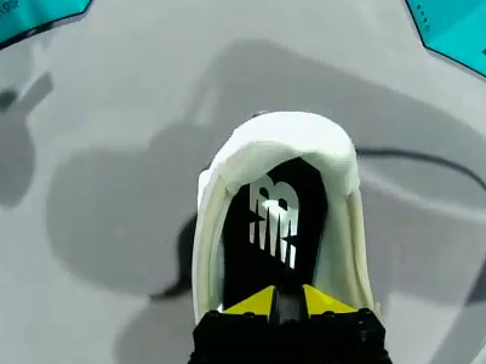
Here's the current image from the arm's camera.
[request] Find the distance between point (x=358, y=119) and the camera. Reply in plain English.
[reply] Point (x=358, y=119) appears at a camera distance of 8.1 inches.
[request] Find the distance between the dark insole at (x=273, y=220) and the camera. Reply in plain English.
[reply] The dark insole at (x=273, y=220) appears at a camera distance of 5.4 inches.
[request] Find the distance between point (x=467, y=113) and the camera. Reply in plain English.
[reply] Point (x=467, y=113) appears at a camera distance of 8.8 inches.
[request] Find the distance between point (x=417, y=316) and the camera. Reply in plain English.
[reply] Point (x=417, y=316) appears at a camera distance of 7.2 inches.
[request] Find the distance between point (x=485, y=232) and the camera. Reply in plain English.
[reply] Point (x=485, y=232) appears at a camera distance of 8.0 inches.
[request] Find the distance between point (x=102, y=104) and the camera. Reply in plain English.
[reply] Point (x=102, y=104) appears at a camera distance of 7.6 inches.
